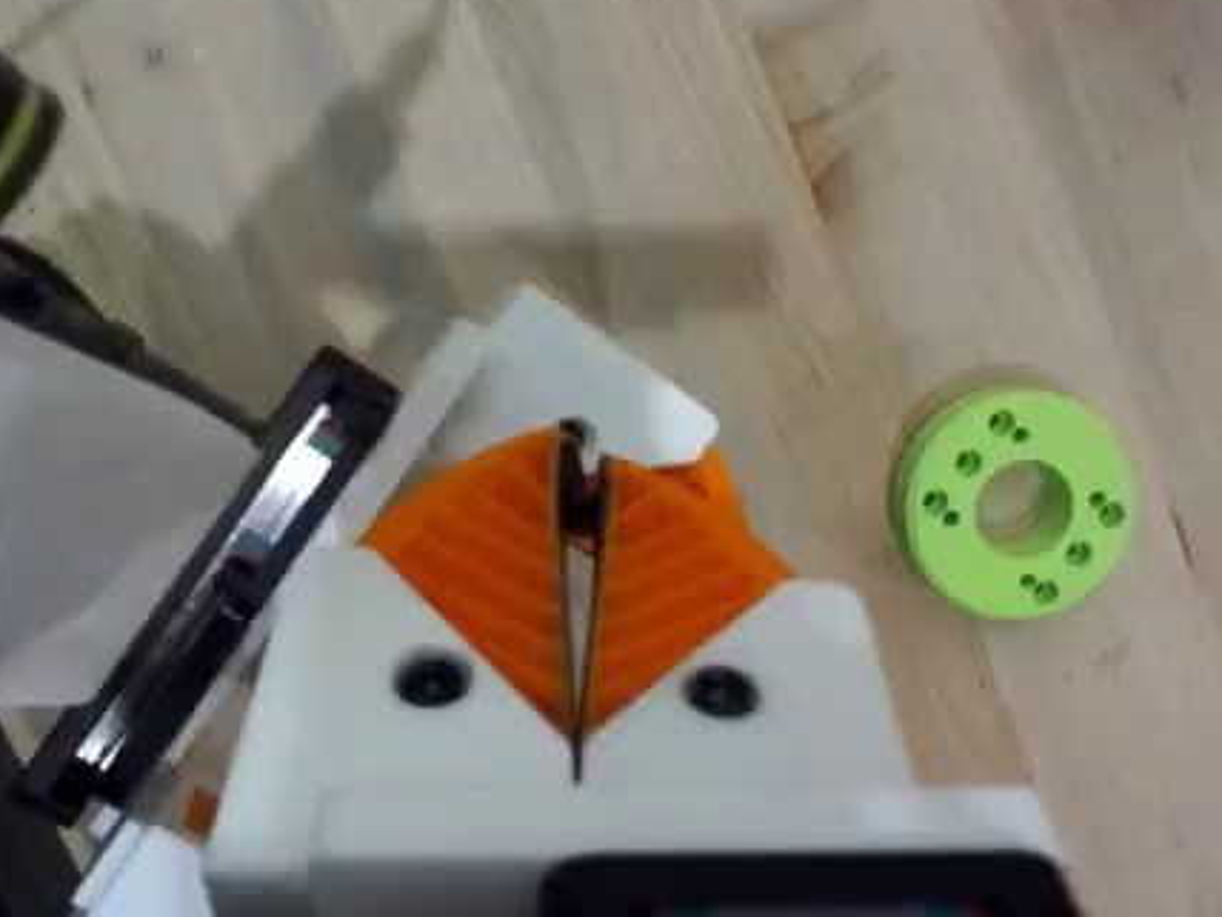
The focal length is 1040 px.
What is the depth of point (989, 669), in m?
0.42
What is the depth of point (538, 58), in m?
0.38
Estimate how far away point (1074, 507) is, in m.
0.39
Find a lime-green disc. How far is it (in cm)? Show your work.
Position in the image: (1015, 564)
Edge pixels: (892, 504), (1134, 504)
Size in the image = 1134 - 892 = 242 px
True size ≈ 9.3 cm
Distance = focal length · true size / size in the image = 1040 · 9.3 / 242 = 40.0 cm
